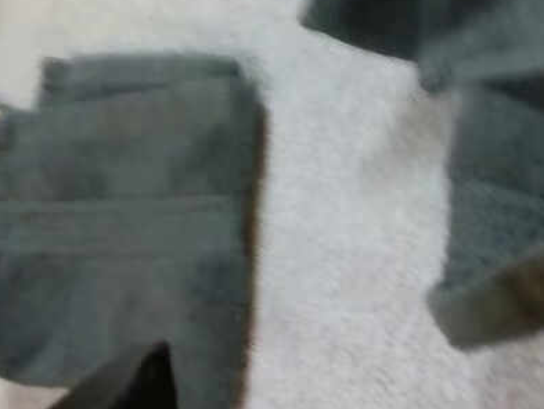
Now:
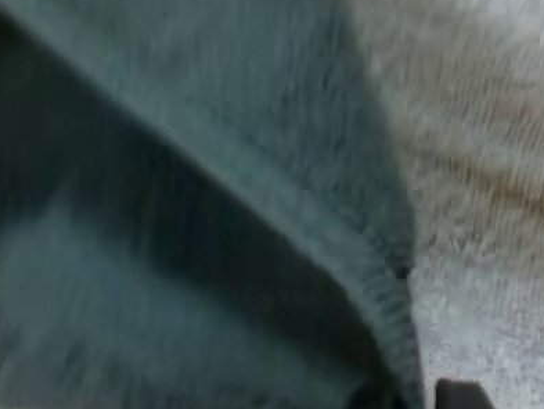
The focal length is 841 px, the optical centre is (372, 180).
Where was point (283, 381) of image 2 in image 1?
out of view
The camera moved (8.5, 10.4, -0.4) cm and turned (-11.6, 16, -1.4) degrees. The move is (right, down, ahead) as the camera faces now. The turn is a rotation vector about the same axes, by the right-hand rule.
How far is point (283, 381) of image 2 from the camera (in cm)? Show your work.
Same point in image 1: out of view, so can't triangulate
Depth by eye ≈ 19.1 cm
